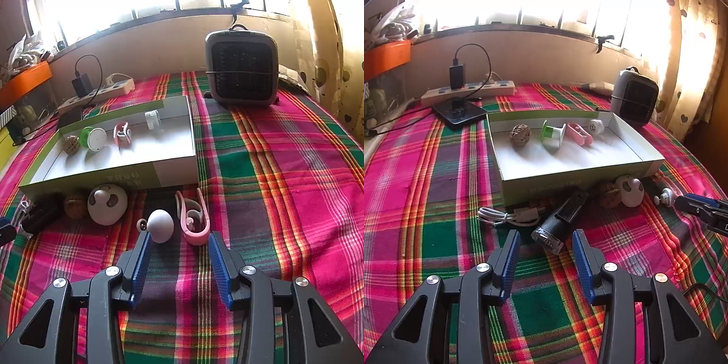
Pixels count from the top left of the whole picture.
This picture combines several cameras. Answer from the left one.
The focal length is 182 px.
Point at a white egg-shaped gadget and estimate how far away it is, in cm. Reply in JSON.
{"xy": [161, 225], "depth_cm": 13.2}
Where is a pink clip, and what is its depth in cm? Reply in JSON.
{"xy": [194, 220], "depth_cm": 14.2}
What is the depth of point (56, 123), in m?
0.415
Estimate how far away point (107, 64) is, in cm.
47.9
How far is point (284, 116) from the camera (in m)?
0.240
